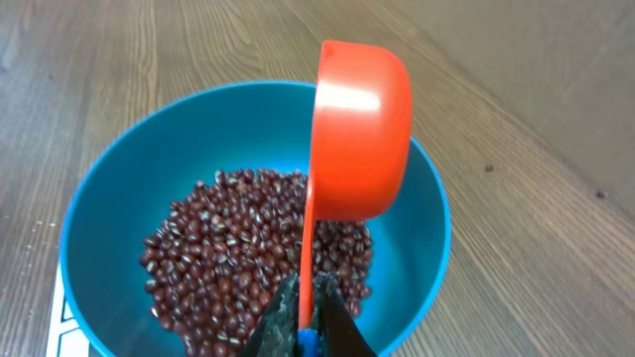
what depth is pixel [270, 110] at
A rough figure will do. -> Measured from the camera, pixel [270, 110] is 21 cm away.
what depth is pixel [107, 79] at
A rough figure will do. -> Measured from the camera, pixel [107, 79] is 37 cm away.
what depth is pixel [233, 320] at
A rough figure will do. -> Measured from the camera, pixel [233, 320] is 16 cm away.
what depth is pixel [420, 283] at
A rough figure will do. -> Measured from the camera, pixel [420, 283] is 15 cm away.
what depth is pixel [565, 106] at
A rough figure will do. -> Measured from the camera, pixel [565, 106] is 31 cm away.
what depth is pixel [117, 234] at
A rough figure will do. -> Measured from the camera, pixel [117, 234] is 16 cm away.
